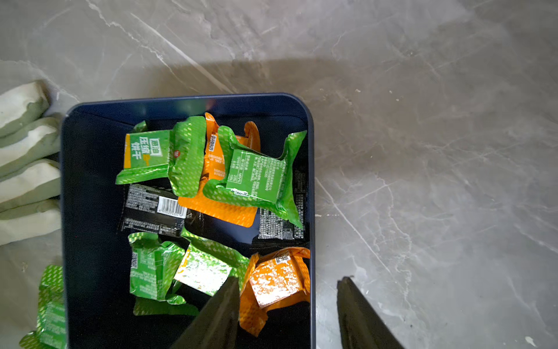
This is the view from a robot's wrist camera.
Q1. Assuming camera axes x forward, y left, z up, what's the position vector of the green cookie packet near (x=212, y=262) with respect to the gripper fingertips, in centimeters?
A1. (7.8, 6.2, -2.2)

Q2. Report the 3D vector pointing from the gripper's fingertips to the QR code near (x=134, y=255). Axes: x forward, y left, z up. Units: centimeters.
A2. (8.7, 13.8, -1.9)

